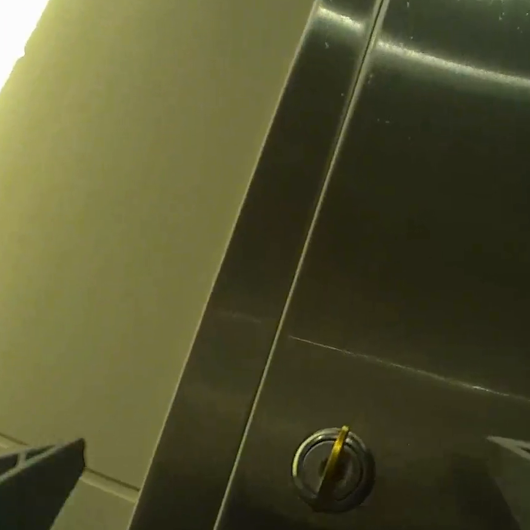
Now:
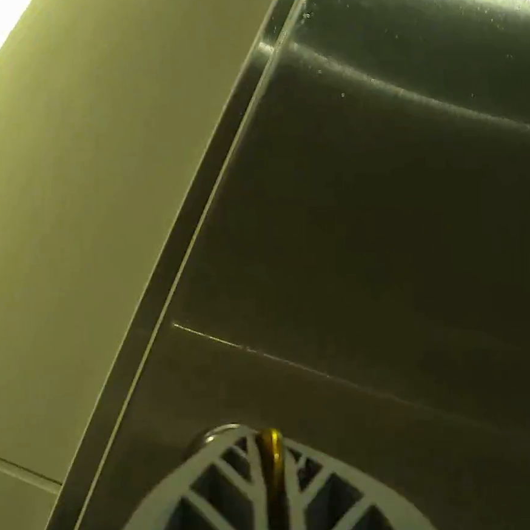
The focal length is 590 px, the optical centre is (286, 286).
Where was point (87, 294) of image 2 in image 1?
[157, 264]
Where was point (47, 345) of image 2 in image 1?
[115, 326]
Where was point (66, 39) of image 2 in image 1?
out of view
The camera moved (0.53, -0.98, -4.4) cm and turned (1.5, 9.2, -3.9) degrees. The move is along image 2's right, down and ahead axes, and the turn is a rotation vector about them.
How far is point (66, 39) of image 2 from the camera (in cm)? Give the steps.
In image 1: out of view, so can't triangulate
Estimated depth ≈ 27.8 cm
